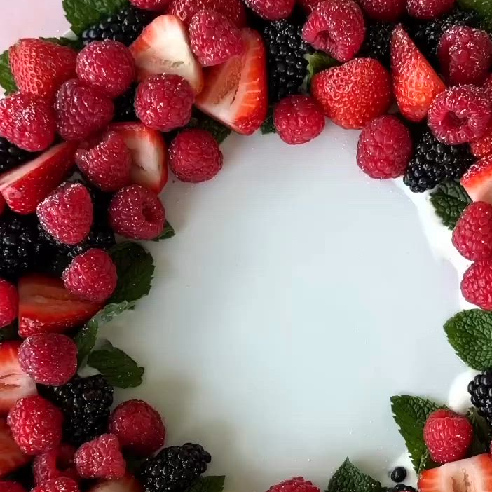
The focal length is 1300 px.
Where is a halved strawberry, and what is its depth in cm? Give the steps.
Pixel: (239, 88)
Endpoints: (228, 126), (255, 30)
Apparent span = √((255 − 228)² + (126 − 30)²) = 100 px
Actual span ≈ 3.6 cm
Distance = focal length × actual span ÷ apparent span = 1300 × 3.6 ÷ 100 = 46.8 cm
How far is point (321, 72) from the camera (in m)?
0.476
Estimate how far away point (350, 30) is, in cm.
46.0
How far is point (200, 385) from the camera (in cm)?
49.8
